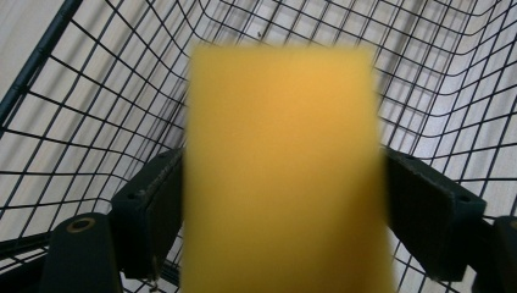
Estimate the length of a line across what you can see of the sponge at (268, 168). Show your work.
True span ≈ 6.2 cm
Edges: (184, 168), (382, 168)
Span in the image = 382 − 184 = 198 px
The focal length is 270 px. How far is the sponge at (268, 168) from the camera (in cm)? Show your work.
Distance from the camera = focal length × true span ÷ span in the image = 270 × 6.2 ÷ 198 = 8.5 cm
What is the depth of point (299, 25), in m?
0.156
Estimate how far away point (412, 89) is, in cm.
15.0
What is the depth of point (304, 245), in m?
0.078
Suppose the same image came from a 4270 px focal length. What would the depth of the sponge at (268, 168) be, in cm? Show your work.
Distance from the camera = focal length × true span ÷ span in the image = 4270 × 6.2 ÷ 198 = 133.7 cm
